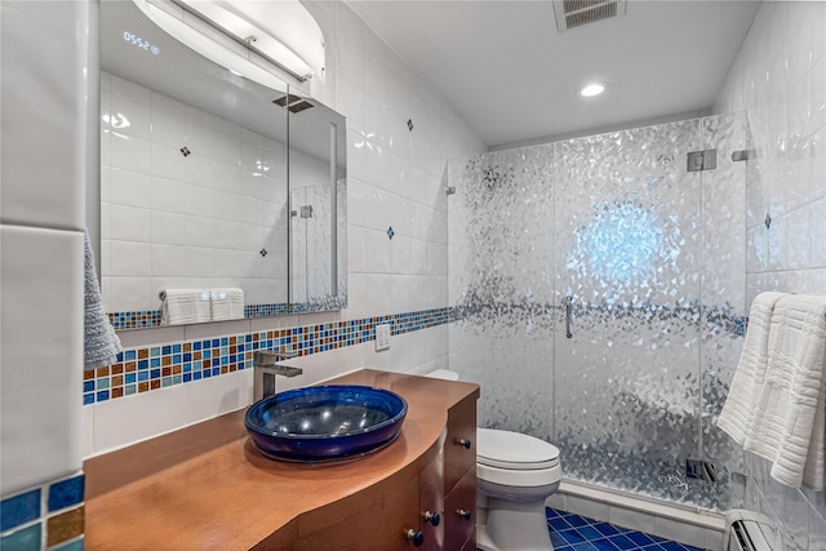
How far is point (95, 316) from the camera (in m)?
0.504
